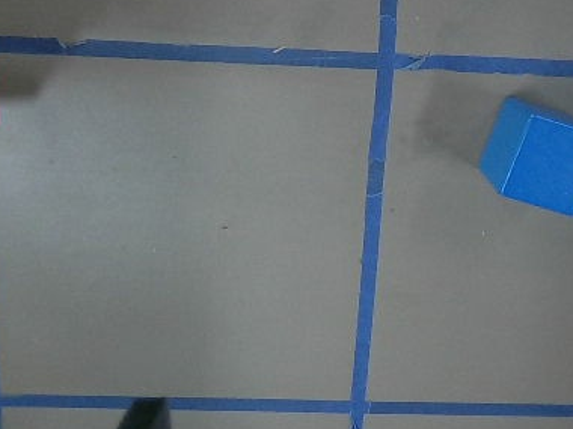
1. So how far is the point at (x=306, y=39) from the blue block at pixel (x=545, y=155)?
15.0 cm.
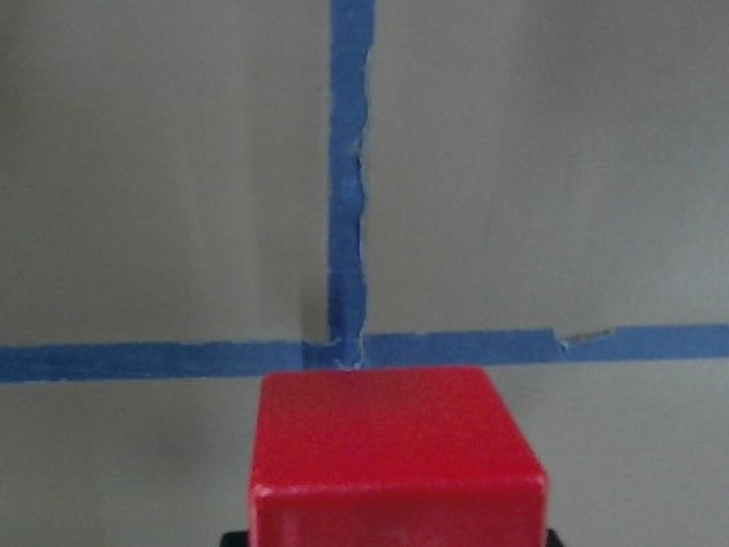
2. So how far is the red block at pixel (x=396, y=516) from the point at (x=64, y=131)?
11.2 cm.
